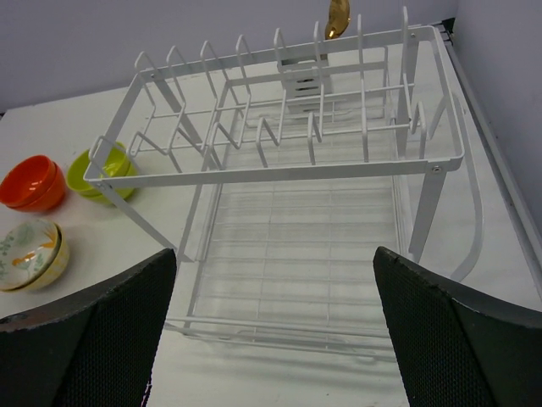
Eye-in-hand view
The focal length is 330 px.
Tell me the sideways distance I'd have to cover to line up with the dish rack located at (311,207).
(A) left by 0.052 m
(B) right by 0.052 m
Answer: (B) right by 0.052 m
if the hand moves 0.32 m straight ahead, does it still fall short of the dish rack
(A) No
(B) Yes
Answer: (A) No
